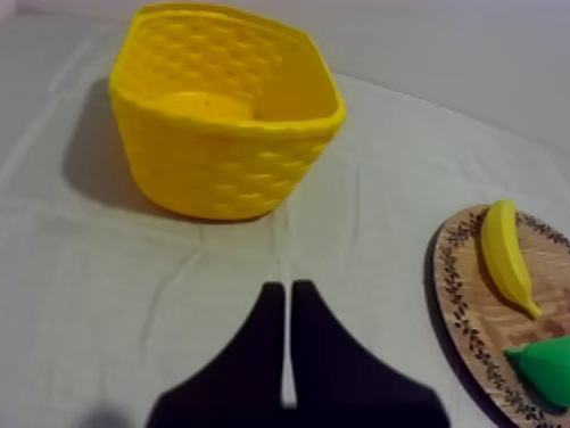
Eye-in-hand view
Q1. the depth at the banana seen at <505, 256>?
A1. 40.9 centimeters

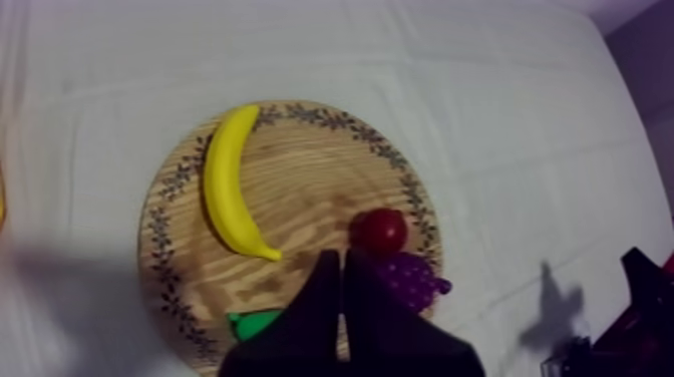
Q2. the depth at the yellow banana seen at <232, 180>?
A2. 34.5 centimeters

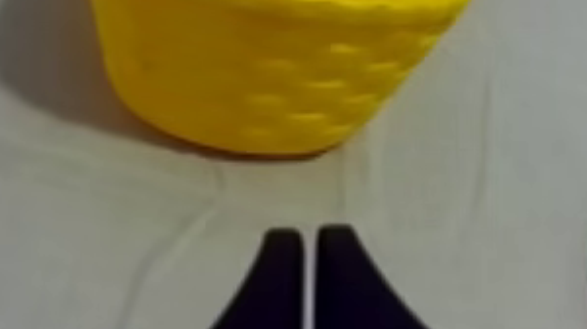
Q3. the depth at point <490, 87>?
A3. 50.4 centimeters

